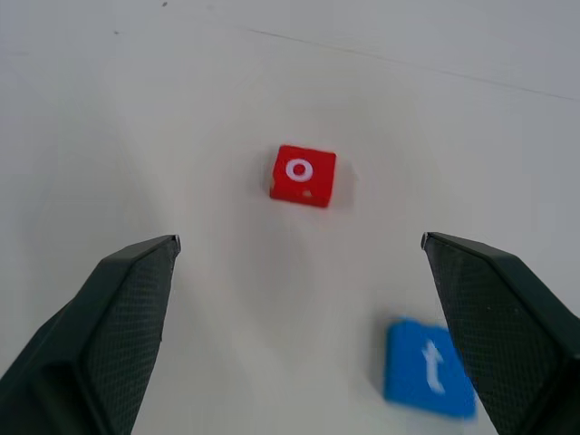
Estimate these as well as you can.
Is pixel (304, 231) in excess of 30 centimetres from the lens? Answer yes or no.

No

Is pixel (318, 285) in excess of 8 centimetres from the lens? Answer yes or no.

Yes

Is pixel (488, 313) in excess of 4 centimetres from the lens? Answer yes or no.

Yes

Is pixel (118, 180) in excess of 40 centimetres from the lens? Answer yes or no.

No

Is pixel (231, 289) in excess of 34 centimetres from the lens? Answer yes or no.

No

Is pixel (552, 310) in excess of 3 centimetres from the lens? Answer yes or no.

Yes

